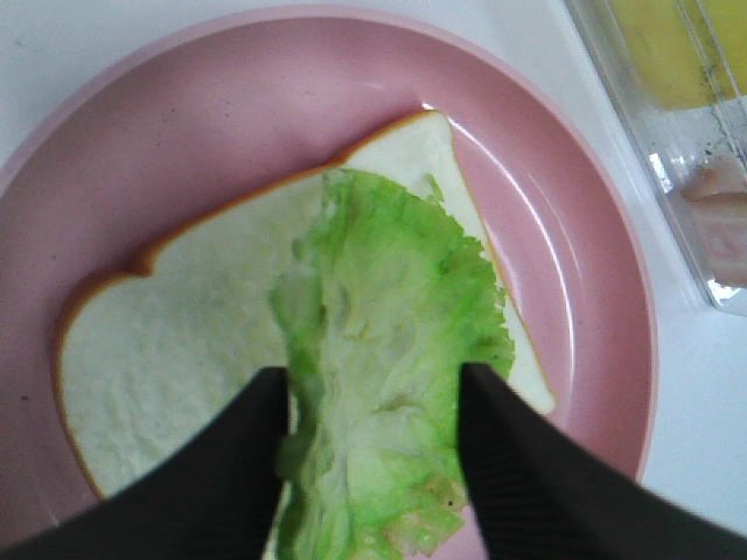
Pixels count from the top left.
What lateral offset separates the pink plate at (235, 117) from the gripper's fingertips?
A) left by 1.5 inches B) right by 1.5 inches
A) left by 1.5 inches

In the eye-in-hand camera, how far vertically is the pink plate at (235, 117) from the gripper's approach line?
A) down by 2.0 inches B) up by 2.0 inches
B) up by 2.0 inches

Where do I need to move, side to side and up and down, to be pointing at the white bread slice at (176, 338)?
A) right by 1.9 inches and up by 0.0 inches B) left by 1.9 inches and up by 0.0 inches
B) left by 1.9 inches and up by 0.0 inches

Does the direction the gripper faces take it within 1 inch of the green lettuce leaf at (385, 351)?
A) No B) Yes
B) Yes

